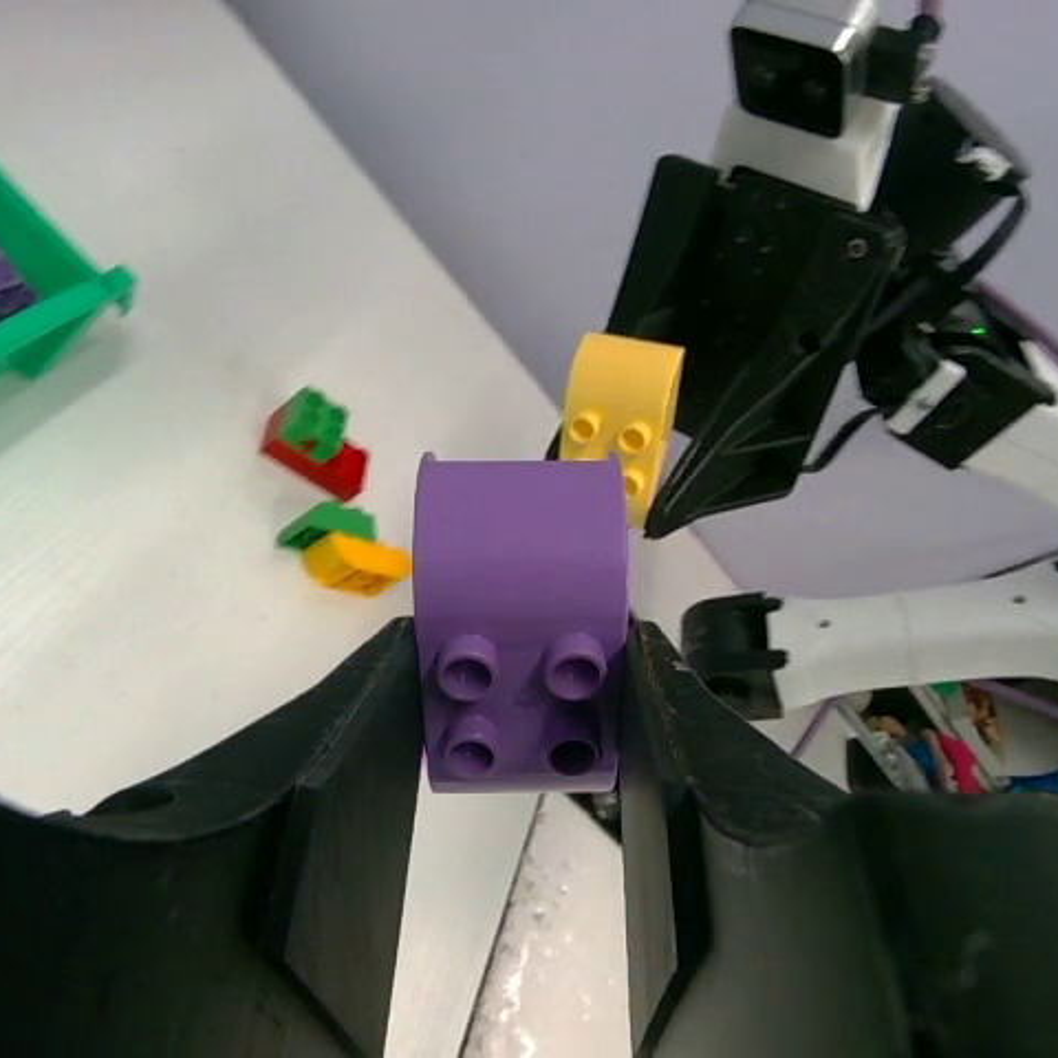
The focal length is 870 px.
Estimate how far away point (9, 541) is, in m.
0.378
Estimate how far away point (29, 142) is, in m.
0.471
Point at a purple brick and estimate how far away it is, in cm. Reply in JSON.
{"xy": [519, 616], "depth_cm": 12.4}
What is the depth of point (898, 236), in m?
0.275
